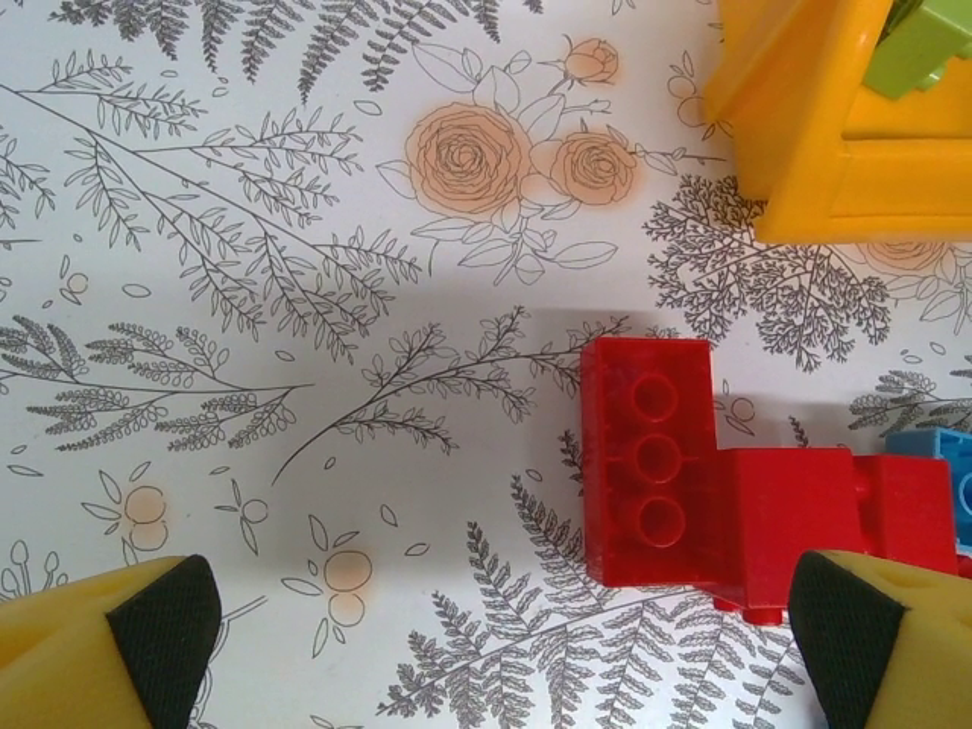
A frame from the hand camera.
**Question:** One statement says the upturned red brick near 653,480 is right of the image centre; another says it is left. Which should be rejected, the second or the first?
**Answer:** the second

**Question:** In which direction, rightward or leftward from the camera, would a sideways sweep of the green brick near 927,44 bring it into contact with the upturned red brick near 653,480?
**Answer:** leftward

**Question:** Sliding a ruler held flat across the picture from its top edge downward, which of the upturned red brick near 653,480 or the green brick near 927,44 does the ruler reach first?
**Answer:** the green brick

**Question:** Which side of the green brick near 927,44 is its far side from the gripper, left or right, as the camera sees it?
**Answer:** right

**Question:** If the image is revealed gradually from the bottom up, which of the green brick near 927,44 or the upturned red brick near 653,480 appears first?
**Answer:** the upturned red brick

